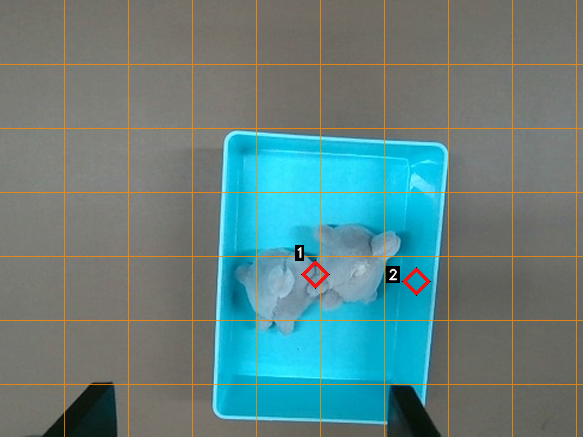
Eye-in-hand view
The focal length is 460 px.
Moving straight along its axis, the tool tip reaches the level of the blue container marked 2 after 40cm.
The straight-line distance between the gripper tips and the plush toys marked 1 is 40cm.
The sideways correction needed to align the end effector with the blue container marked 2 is 18cm to the right.
